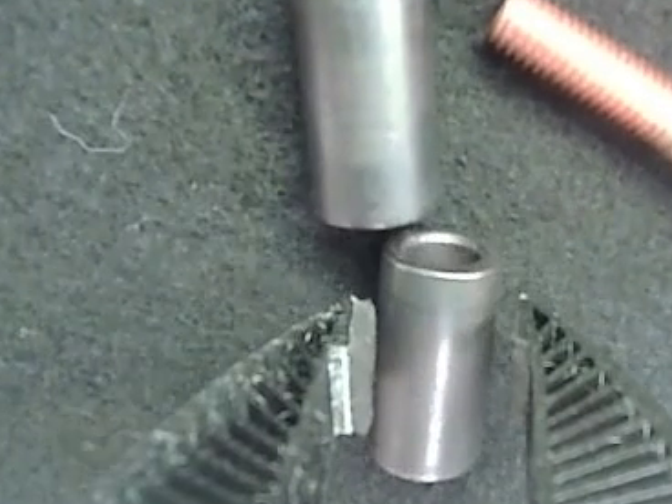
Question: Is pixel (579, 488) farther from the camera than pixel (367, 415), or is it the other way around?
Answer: pixel (367, 415)

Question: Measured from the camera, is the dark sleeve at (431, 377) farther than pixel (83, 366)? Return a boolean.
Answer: false

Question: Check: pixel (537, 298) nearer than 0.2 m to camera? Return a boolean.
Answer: true

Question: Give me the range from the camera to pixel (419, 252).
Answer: approx. 0.118 m

